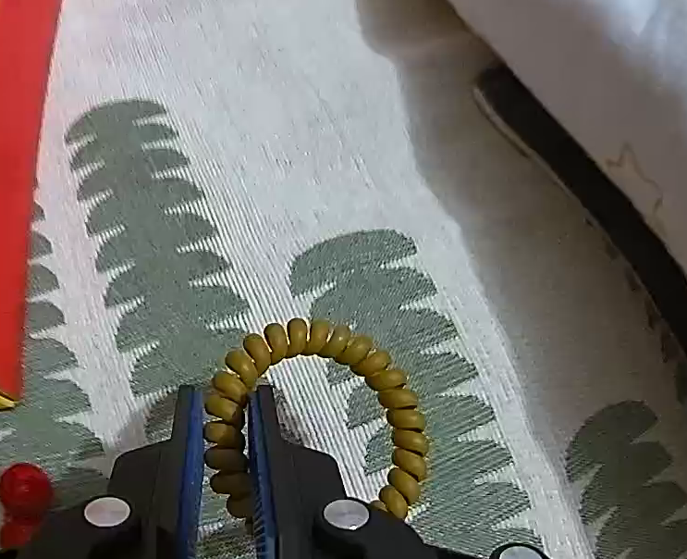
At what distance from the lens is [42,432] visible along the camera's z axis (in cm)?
18.0

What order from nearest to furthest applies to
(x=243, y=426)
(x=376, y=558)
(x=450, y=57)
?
(x=376, y=558) → (x=243, y=426) → (x=450, y=57)

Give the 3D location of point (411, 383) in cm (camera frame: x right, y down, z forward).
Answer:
(2.4, 3.5, 19.1)

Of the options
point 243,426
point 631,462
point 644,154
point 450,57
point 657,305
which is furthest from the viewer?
point 450,57

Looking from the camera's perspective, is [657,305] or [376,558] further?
[657,305]

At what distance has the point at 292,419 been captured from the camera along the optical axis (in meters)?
0.18

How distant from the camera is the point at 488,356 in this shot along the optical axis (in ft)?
0.65

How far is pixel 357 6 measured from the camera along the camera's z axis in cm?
25.7

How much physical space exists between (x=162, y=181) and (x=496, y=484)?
0.552 feet

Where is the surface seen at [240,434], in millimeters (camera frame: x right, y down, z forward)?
(-22, 34, 122)

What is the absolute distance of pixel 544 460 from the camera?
0.18 meters

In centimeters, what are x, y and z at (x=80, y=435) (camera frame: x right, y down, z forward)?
(-9.0, 5.6, 18.0)

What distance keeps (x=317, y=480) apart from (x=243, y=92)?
0.19 metres

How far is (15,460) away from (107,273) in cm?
7.9

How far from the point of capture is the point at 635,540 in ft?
0.56

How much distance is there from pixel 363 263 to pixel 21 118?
15.5cm

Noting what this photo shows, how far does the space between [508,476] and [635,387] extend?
6.3cm

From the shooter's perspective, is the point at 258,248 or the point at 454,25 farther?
the point at 454,25

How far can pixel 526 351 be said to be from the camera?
0.20 meters

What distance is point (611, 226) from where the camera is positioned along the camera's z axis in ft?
0.73

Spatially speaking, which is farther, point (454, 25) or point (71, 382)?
point (454, 25)

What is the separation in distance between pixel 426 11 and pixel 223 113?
0.11 metres

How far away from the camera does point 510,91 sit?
24.0 centimetres
